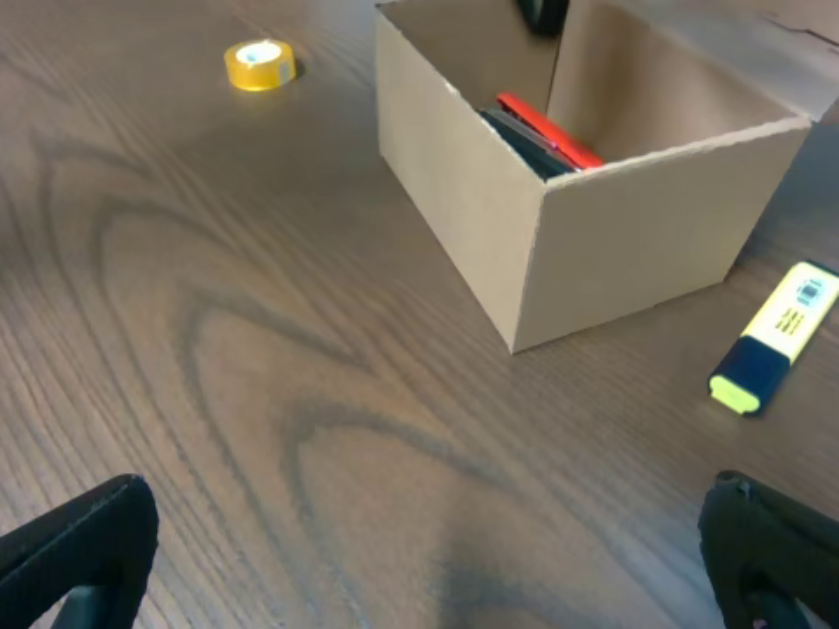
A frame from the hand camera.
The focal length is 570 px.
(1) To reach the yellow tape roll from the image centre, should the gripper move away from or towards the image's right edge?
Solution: away from
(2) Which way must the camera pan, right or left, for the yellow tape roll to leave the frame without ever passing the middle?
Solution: right
